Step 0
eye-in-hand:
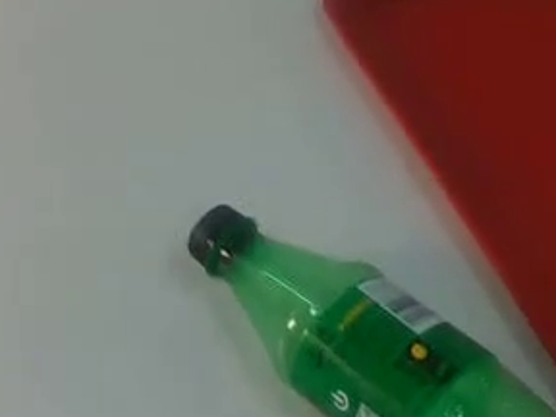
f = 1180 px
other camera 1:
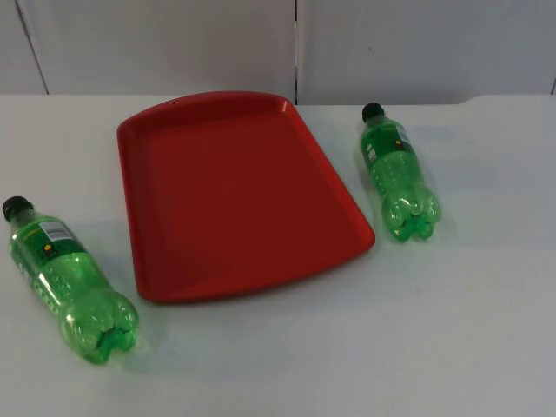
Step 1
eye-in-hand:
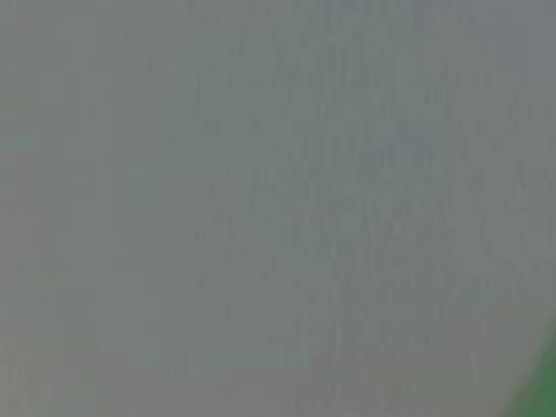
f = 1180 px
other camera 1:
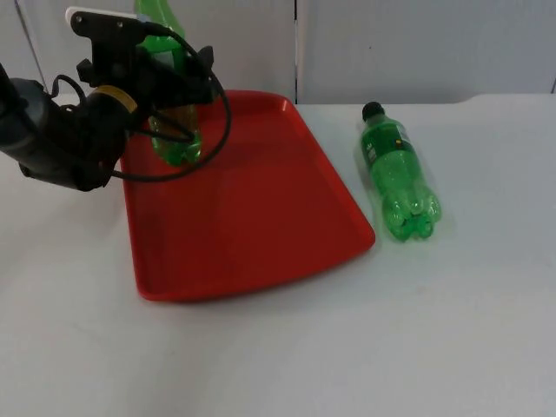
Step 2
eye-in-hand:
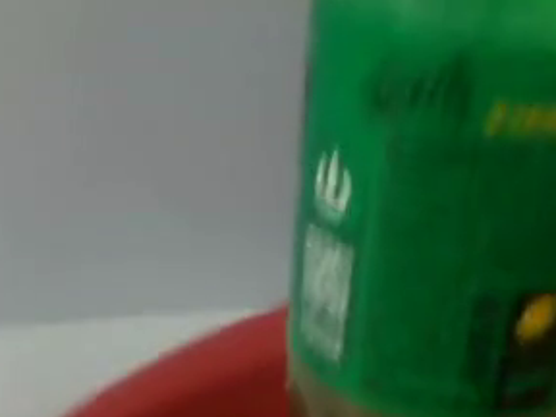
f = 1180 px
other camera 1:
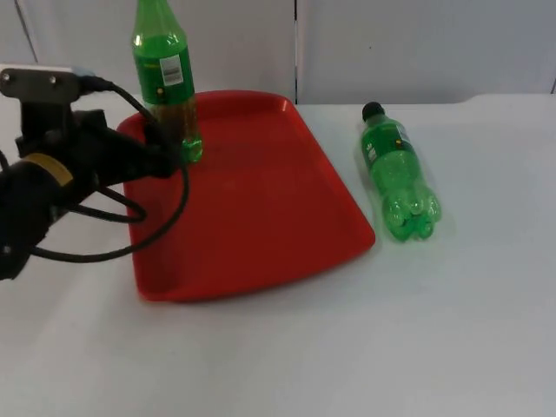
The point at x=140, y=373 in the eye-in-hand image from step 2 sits 319 mm from the camera.
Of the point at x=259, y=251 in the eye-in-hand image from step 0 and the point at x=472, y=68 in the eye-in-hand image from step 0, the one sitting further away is the point at x=472, y=68 in the eye-in-hand image from step 0.
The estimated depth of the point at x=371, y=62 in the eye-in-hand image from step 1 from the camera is 211 mm.
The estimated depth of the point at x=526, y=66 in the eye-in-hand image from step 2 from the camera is 159 mm.
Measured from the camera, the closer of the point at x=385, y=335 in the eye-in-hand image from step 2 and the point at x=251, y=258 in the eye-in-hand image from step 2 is the point at x=385, y=335 in the eye-in-hand image from step 2.
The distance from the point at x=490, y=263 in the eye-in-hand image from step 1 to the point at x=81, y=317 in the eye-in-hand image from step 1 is 79 mm.
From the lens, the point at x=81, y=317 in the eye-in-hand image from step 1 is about 214 mm away.
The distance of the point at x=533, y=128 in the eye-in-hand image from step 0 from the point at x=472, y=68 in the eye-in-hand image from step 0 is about 53 mm.
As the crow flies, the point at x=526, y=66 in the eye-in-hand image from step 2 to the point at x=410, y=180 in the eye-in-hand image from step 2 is 23 mm.
